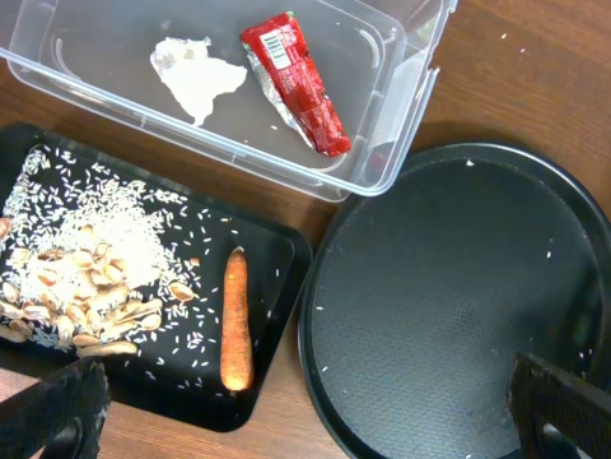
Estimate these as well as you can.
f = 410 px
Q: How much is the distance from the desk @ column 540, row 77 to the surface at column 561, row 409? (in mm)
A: 472 millimeters
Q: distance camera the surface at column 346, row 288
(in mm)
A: 407 millimeters
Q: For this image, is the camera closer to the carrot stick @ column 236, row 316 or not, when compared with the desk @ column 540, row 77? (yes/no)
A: yes
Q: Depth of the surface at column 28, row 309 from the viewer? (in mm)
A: 357 millimeters
